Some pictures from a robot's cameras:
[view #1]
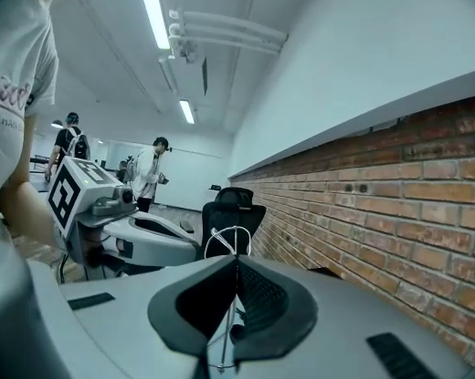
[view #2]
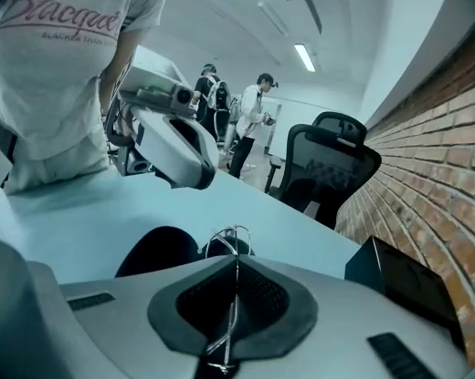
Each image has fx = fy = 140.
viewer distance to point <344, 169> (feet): 2
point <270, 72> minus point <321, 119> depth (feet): 11
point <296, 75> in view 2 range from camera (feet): 12
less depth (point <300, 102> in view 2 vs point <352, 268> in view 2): point <352, 268> in view 2
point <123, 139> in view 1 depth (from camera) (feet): 13
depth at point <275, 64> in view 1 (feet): 4
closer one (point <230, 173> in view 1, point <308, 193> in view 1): point <308, 193> in view 1
